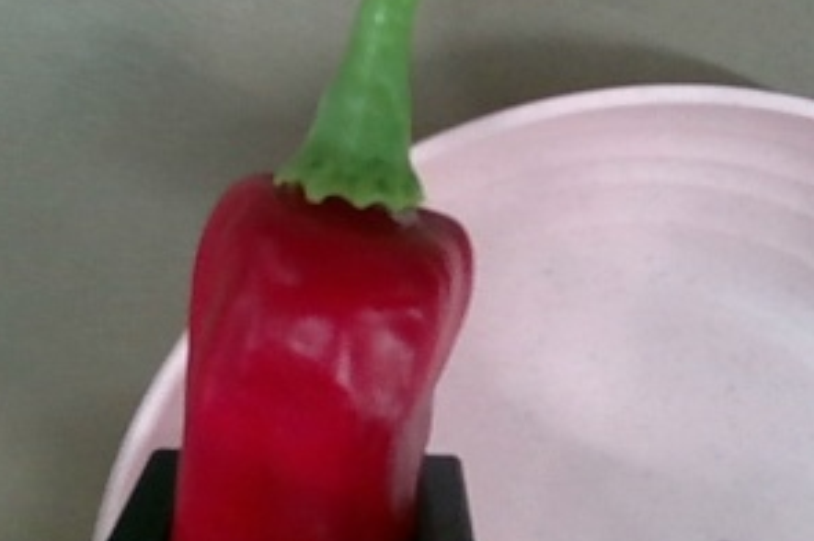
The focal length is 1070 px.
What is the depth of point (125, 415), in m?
0.205
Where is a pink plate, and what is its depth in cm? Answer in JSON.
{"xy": [787, 376], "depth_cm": 20.0}
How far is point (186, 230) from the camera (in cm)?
20.1
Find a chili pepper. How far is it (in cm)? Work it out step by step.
Position in the image: (326, 285)
Edge pixels: (192, 289), (452, 340)
Span in pixels = √((452 - 192)² + (340 - 289)²) = 265 px
Physical span ≈ 3.1 cm
Distance from the camera = focal length × physical span / span in pixels = 1070 × 3.1 / 265 = 12.5 cm
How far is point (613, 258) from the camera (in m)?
0.195
